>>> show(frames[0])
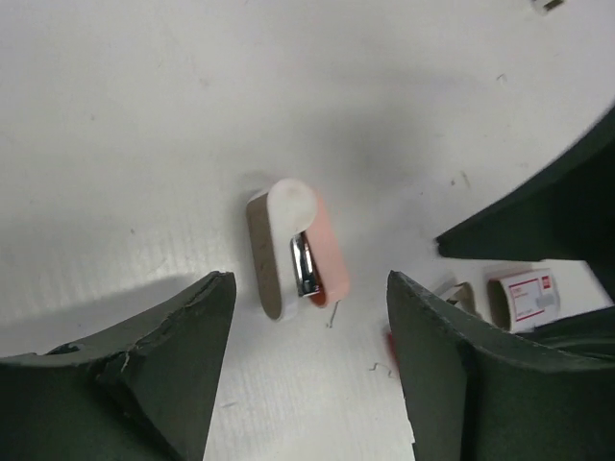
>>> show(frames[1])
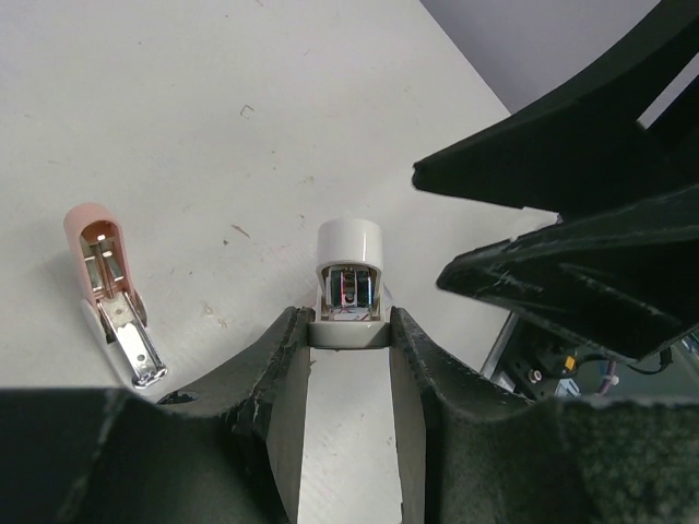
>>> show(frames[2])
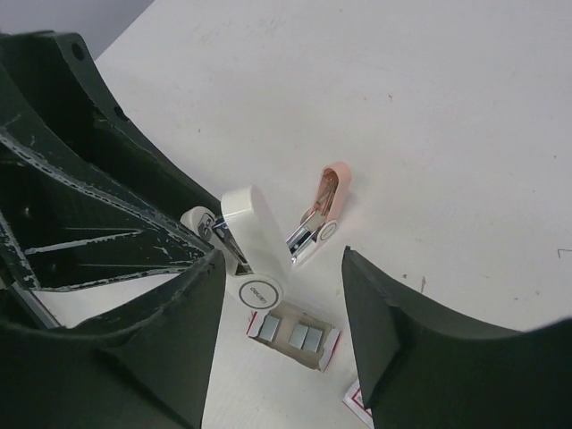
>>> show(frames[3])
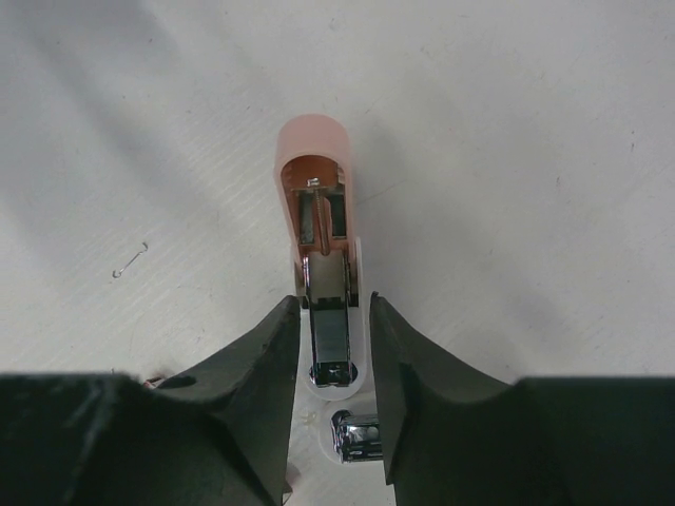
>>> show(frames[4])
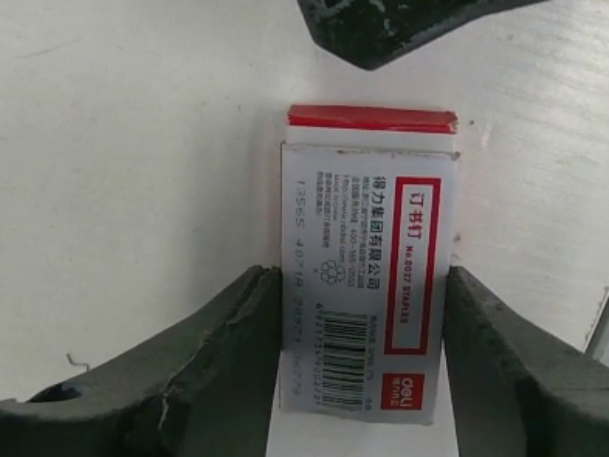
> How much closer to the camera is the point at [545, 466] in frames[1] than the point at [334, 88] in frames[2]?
0.385 metres.
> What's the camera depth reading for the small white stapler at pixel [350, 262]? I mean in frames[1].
Roughly 0.142 metres.
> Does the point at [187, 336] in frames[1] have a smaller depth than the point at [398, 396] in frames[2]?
No.
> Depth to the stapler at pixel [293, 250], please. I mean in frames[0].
Roughly 0.177 metres.
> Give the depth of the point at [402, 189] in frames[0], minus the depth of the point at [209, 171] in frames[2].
-0.162 metres.
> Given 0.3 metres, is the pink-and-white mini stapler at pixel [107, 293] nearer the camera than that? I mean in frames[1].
Yes.
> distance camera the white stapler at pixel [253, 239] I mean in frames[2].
Roughly 0.164 metres.
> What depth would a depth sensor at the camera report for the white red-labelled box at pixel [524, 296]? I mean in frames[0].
Roughly 0.281 metres.
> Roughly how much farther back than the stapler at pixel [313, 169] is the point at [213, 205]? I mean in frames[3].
Roughly 0.065 metres.
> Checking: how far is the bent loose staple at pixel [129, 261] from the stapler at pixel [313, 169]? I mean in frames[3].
Roughly 0.111 metres.
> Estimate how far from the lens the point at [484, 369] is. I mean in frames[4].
Roughly 0.093 metres.
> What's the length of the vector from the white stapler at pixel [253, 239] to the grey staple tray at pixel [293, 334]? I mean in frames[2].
Roughly 0.165 metres.
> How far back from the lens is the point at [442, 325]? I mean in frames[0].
Roughly 0.089 metres.
